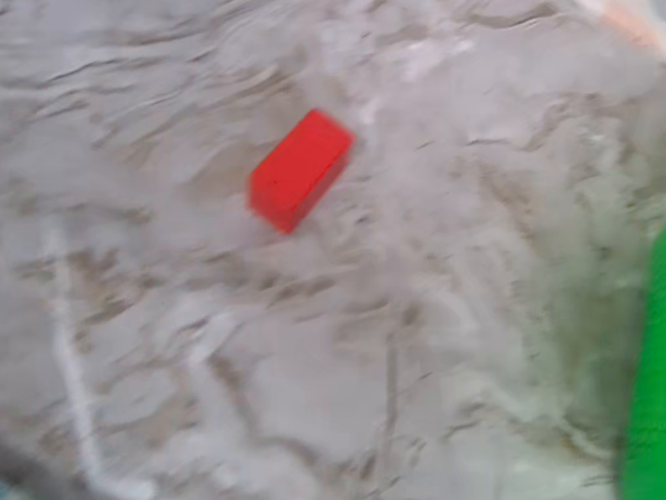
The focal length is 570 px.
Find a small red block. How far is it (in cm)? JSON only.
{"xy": [303, 165], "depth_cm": 29.1}
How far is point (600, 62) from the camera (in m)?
0.430
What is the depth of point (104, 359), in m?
0.256
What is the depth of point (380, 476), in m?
0.267
